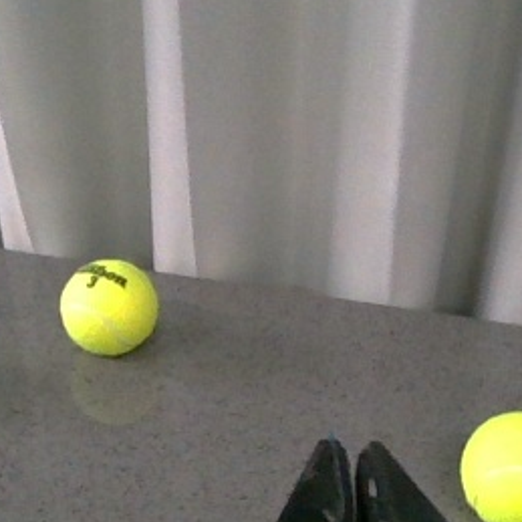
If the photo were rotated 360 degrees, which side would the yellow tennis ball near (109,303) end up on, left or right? left
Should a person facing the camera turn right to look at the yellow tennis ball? yes
